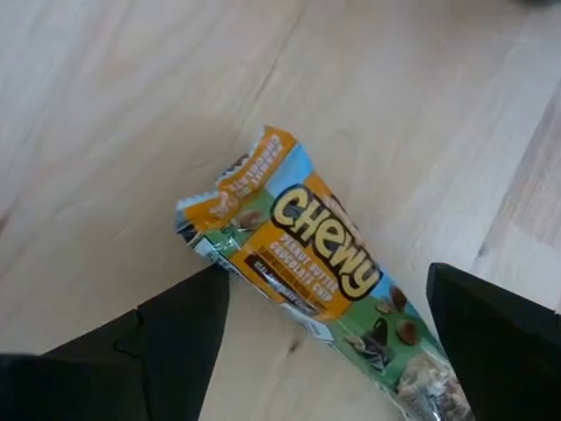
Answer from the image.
In terms of distance from the camera, by what margin does point [539, 222] exceed the Chewy granola bar seen at [307, 263]?
2.0 in
Ranking point [321, 186] and point [549, 129] by distance from the camera, which comes out farther?
point [549, 129]
point [311, 295] further than 4.5 in from cam
(yes/no)
no
Find the depth of point [220, 302].
3.8 in
How far does the camera sit from point [395, 119]?
4.7 in
What is the depth value of point [298, 356]?
4.4 in
How far is point [311, 295] located from the Chewy granola bar seen at [307, 263]?
0.3 in
